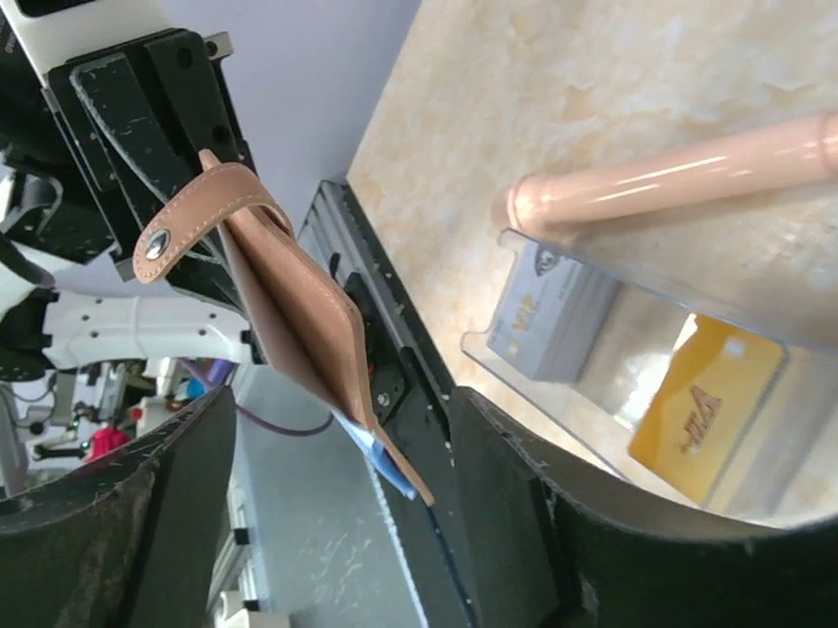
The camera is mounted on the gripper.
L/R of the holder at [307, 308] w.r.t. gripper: left
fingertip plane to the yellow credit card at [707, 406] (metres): 0.061
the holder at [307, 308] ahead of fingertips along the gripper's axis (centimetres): 3.3
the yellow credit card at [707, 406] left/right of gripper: right
